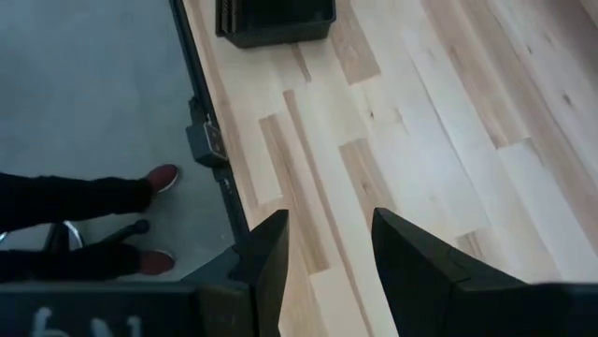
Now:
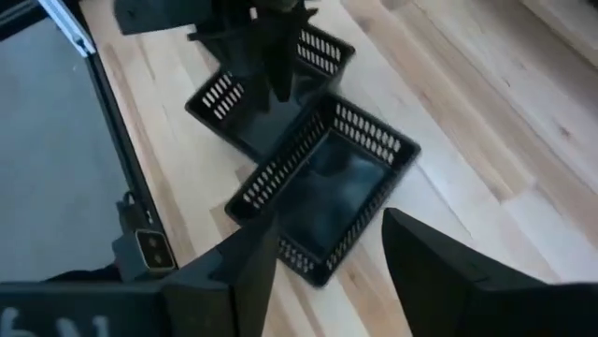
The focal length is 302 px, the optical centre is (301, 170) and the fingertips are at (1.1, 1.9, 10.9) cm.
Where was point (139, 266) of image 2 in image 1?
[205, 147]
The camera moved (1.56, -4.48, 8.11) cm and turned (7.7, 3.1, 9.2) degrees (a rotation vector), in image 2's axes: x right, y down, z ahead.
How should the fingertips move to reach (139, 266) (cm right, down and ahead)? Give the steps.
In image 1: (205, 147)
Lens distortion: small
Without the rotation = (205, 147) rotated by (-7.7, -3.1, -9.2) degrees = (187, 205)
Shift in y = 205 - 266 = -61 px
Pixels from centre = 205 - 170 = 35 px
Depth = (focal length × move down - pixels from centre × move ahead) / shift = (302 × (-4.48) - 35 × 8.11) / (-61) = (-1352.96 - 283.85) / (-61) = -1636.81 / (-61) = 26.8 cm
Right of the camera = (x - centre x) × depth / focal length = (139 - 301) × 26.8 / 302 = -14.4 cm
Down from the camera = (y - centre y) × depth / focal length = (266 - 170) × 26.8 / 302 = 8.5 cm
From the fingertips = (right, down, depth) - fingertips = (-14.4, 8.5, 26.8) - (1.1, 1.9, 10.9) = (-15.5, 6.6, 15.9) cm
Is that point where the fingertips would close? no
